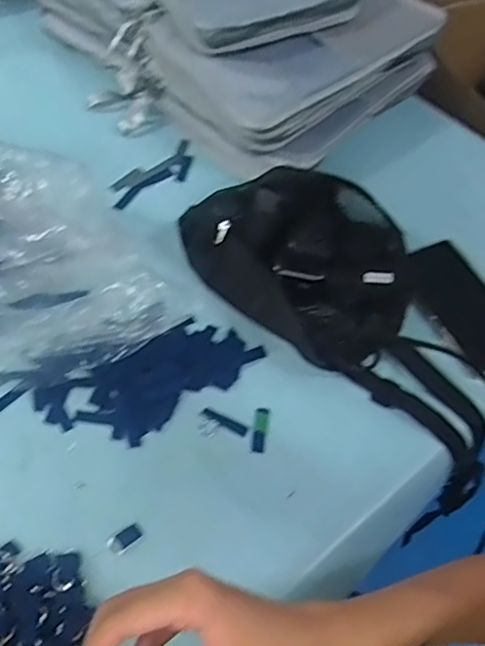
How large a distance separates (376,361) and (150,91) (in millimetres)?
478

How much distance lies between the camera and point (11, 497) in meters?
0.52

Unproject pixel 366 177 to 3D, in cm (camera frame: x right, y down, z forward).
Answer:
(19.4, -22.6, 99.7)

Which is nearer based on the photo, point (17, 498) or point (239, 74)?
point (17, 498)

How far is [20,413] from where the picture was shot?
1.855 feet

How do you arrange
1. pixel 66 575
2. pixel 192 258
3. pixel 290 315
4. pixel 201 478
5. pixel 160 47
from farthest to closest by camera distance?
pixel 160 47
pixel 192 258
pixel 290 315
pixel 201 478
pixel 66 575

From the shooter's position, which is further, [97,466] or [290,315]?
[290,315]

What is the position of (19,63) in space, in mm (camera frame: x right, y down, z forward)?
(-309, -355, 857)

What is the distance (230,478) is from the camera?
1.768ft

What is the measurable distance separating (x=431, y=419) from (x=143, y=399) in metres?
0.28

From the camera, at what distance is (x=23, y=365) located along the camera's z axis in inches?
22.95

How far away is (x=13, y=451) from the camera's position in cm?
54.5

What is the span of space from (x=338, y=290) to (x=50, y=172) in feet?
1.03

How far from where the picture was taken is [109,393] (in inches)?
22.87

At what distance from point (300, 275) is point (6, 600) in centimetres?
40.1

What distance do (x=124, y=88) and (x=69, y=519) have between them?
1.850 feet

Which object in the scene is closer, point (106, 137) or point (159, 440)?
point (159, 440)

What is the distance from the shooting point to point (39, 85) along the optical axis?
84.4cm

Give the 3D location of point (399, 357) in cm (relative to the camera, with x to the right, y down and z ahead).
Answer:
(15.7, 3.6, 61.4)

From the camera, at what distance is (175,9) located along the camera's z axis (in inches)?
29.38

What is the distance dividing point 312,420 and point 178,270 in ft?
0.74

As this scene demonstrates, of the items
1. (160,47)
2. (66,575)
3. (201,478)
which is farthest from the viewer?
(160,47)

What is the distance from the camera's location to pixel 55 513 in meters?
0.51
